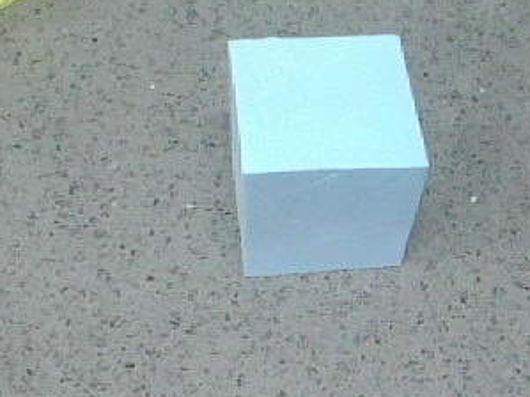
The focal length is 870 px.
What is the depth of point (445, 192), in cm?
35.0
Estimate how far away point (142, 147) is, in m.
0.35
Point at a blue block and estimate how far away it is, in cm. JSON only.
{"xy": [330, 156], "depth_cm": 27.6}
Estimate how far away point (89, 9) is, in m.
0.38
